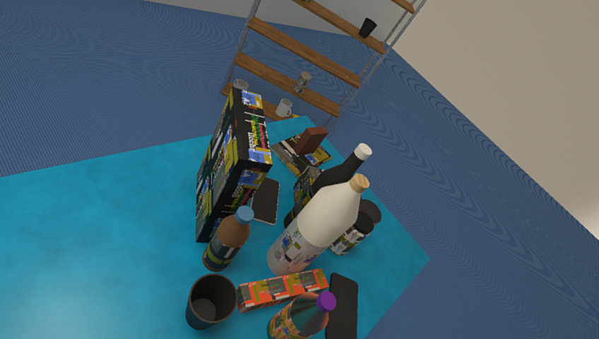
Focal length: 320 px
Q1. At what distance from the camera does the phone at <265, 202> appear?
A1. 31.7 inches

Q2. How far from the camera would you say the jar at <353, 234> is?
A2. 29.3 inches

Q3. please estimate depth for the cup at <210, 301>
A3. 23.5 inches

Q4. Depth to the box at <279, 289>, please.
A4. 25.2 inches

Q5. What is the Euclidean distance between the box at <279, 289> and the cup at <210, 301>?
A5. 5.3 inches

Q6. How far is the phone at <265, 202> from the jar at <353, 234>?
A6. 9.1 inches

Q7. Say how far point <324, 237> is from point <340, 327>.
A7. 9.6 inches

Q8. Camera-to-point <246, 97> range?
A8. 23.2 inches

